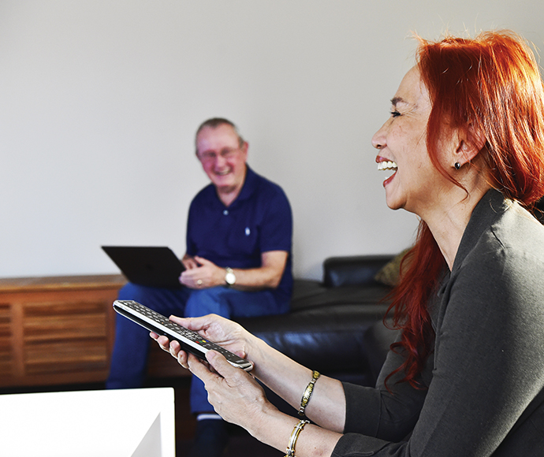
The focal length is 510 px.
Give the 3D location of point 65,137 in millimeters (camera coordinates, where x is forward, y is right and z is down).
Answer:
(3053, -1230, -541)

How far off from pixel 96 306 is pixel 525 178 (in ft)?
7.48

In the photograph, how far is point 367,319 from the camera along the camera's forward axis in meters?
2.18

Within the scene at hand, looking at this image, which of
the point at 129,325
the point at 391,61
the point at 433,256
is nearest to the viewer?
the point at 433,256

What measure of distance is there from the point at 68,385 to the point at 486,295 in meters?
2.49

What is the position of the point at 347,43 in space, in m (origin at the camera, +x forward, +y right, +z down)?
(3.23, 0.47, -1.16)

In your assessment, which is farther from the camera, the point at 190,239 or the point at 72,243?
the point at 72,243

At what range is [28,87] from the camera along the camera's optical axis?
3010mm

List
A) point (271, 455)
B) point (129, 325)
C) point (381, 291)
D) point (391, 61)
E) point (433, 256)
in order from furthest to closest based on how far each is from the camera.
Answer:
point (391, 61) > point (381, 291) > point (129, 325) > point (271, 455) > point (433, 256)

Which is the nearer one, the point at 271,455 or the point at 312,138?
the point at 271,455

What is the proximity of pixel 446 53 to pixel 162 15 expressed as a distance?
2592mm

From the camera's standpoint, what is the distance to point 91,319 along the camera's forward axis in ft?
8.62

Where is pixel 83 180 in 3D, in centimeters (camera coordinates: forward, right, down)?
(308, -113, -29)

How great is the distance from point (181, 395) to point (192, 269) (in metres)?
0.71

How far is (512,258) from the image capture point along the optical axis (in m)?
0.71

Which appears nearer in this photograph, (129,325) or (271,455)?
(271,455)

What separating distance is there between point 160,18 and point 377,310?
6.99ft

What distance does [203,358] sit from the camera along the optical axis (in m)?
0.97

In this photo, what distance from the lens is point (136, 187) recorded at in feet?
10.3

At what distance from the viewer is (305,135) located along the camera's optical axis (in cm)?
324

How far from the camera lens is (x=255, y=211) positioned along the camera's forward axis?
247 centimetres

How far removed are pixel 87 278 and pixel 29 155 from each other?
0.82 metres

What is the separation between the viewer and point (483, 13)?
3.38 m
